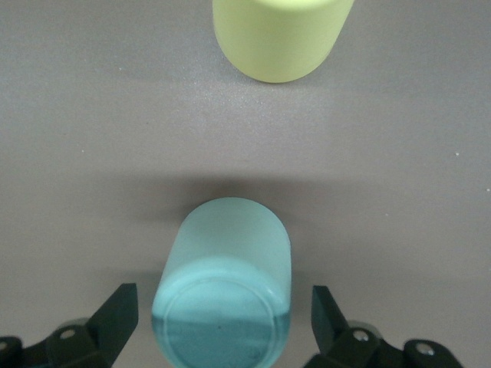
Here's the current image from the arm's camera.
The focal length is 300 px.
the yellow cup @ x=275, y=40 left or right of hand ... right
